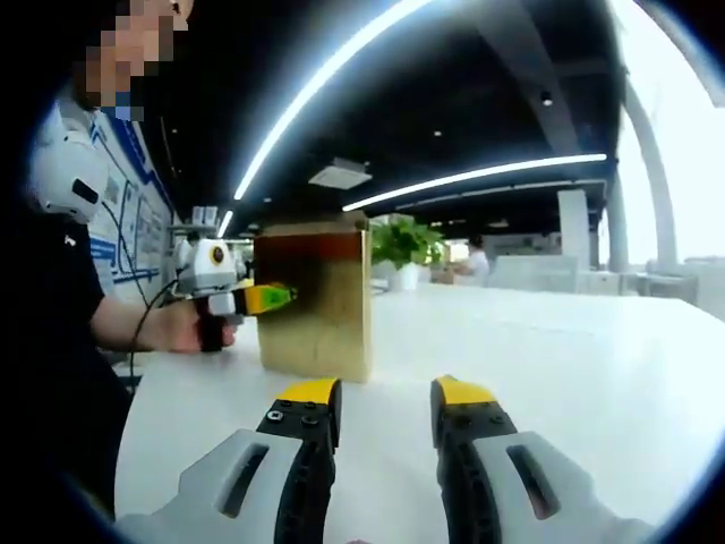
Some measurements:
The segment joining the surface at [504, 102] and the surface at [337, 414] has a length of 10.9 feet.
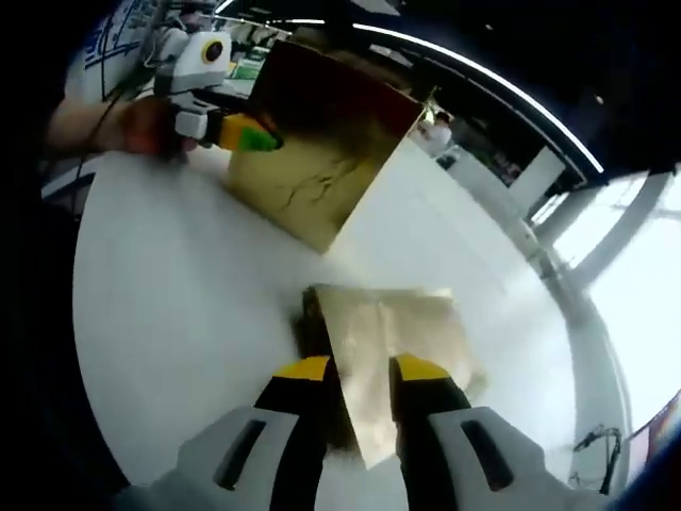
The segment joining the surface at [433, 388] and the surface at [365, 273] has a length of 0.5 feet.
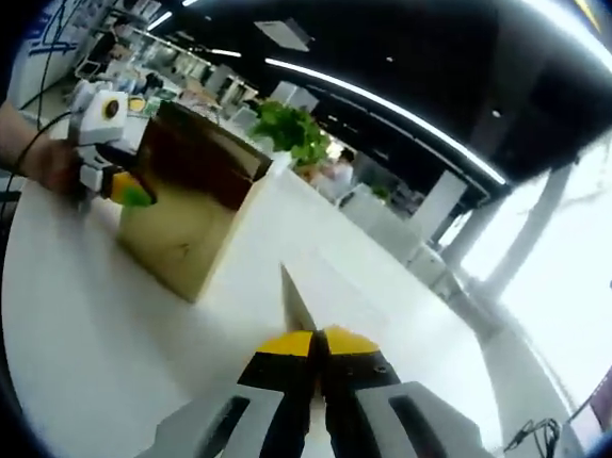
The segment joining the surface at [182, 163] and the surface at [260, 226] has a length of 1.1 feet.
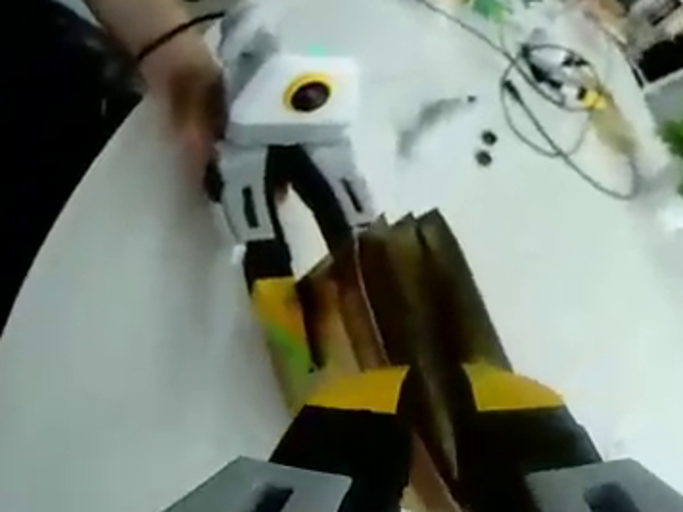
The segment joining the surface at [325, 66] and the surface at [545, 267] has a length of 1.3 feet.
